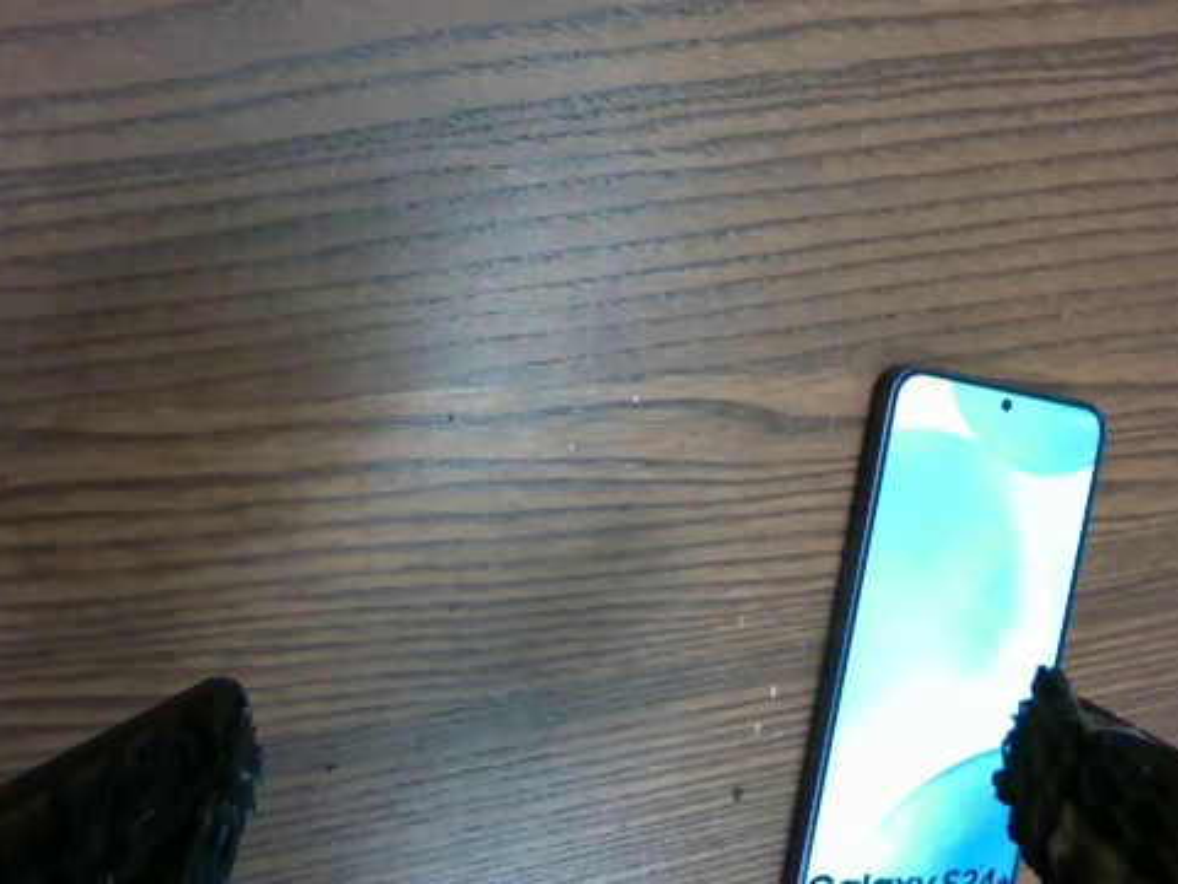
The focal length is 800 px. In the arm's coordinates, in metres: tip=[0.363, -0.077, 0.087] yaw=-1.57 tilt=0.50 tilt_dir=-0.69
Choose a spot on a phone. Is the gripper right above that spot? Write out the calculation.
Phone: at (980, 450)
Spot straight below the gripper: (506, 557)
Offset right in the image ~ 0.128 m
Offset up in the image ~ 0.024 m
Image right, in the arm's axes = (cos(yaw), sin(yaw)) = (cos(-1.57), sin(-1.57)) = (0.001, -1.000)
Image up, in the arm's axes = (-sin(yaw), cos(yaw)) = (1.000, 0.001)
Move = offset right * image right + offset up * image up = 0.128 * (0.001, -1.000) + 0.024 * (1.000, 0.001) = (0.024, -0.128) m
New position = tip + move = (0.363, -0.077) + (0.024, -0.128) = (0.387, -0.205) m
Distance to move = sqrt(0.024**2 + (-0.128)**2) = 0.130 m
Lined up (within 0.02 m)? 0.130 >= 0.02, so no
